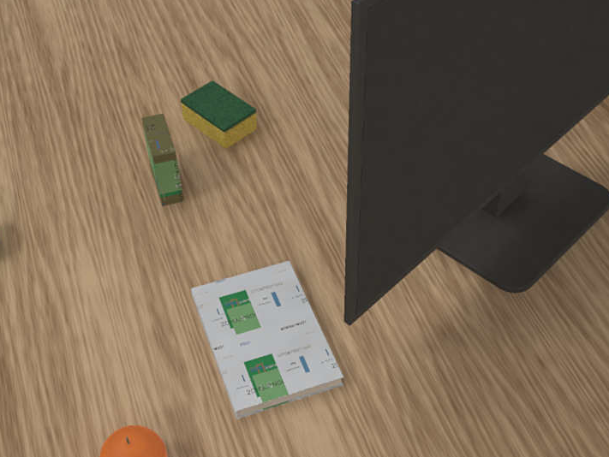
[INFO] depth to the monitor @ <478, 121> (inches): 36
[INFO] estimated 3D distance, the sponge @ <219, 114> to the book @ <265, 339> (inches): 14
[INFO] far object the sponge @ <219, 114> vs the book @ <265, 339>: sponge
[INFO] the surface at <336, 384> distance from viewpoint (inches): 39
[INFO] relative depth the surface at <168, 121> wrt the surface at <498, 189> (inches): 9
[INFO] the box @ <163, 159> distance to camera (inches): 44
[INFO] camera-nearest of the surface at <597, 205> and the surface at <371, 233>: surface at <371, 233>
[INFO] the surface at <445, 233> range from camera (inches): 40
